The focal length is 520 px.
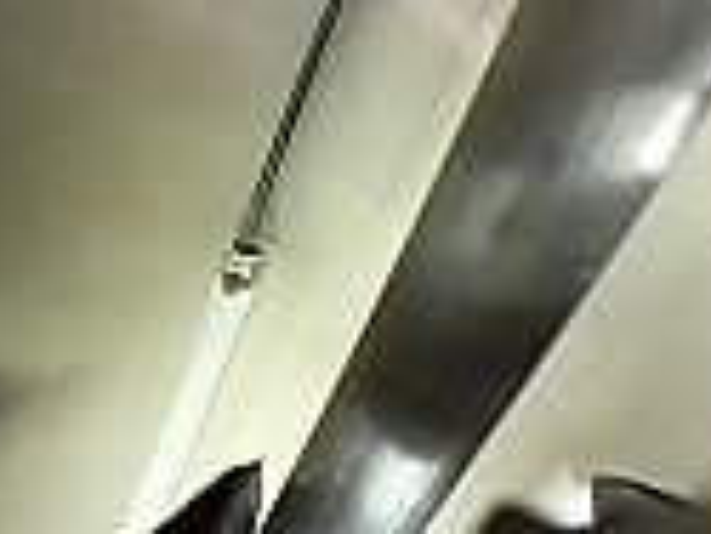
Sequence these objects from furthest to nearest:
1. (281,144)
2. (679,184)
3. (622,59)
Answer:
1. (281,144)
2. (679,184)
3. (622,59)

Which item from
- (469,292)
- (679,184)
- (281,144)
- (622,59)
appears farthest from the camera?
(281,144)

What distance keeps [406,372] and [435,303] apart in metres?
0.021

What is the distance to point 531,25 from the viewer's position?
0.404 feet

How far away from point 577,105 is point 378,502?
0.119 metres

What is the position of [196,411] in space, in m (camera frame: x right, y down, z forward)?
(-0.269, 0.246, 0.876)

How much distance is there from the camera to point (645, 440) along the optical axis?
662 mm

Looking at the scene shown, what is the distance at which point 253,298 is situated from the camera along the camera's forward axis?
0.842 m

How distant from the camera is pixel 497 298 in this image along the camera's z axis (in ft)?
0.424

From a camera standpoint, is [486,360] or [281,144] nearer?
[486,360]

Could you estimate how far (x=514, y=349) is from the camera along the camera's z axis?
12.8 centimetres

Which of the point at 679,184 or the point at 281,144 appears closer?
the point at 679,184

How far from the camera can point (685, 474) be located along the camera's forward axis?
650 millimetres

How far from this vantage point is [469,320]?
132 millimetres

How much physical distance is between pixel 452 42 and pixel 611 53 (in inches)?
25.28

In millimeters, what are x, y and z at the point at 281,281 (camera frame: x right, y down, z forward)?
(-118, 23, 831)

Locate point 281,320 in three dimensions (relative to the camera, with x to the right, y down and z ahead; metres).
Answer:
(-0.121, 0.089, 0.848)

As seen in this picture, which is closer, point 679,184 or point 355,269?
point 679,184

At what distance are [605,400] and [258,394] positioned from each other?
54.5 centimetres

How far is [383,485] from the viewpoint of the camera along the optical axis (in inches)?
5.80

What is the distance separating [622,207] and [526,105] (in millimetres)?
33

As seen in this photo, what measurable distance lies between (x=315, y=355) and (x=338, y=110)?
0.387 meters

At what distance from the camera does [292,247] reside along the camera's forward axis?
81.2 cm
